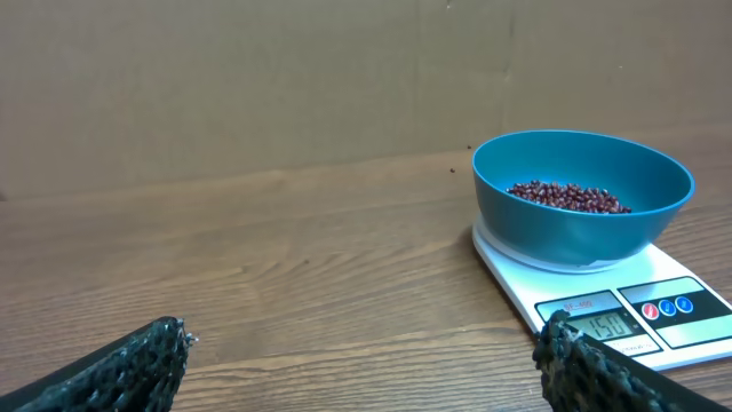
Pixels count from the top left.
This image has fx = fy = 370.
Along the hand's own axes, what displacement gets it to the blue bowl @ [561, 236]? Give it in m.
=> 0.143 m to the right, 0.067 m down and 0.166 m forward
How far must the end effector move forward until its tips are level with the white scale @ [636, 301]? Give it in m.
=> 0.157 m
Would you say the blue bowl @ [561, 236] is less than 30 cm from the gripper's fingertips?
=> yep
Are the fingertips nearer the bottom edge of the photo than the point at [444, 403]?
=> nope
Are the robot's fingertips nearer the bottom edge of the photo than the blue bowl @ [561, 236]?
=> yep
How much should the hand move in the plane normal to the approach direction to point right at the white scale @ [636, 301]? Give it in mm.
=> 212 mm to the right and 122 mm down
